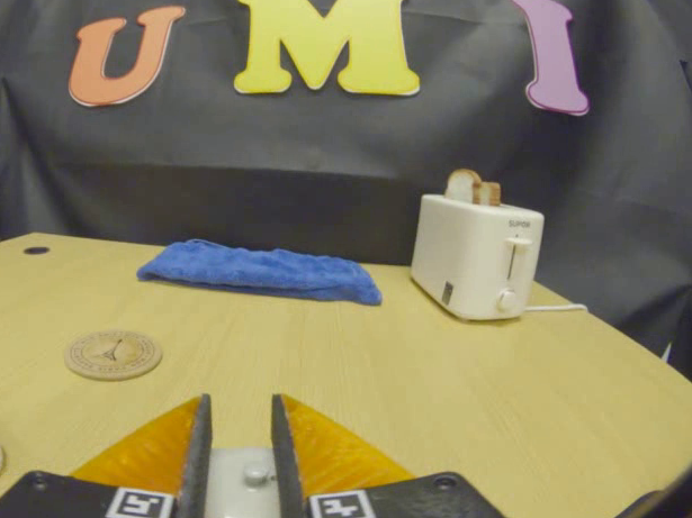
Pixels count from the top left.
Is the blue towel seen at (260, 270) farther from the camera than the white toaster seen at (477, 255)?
yes
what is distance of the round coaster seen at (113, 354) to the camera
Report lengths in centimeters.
26.5 cm
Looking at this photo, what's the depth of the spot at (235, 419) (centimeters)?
22.6 cm
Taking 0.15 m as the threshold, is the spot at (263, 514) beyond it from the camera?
no
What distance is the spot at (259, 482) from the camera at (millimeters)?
84 mm
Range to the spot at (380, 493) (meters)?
0.068 m
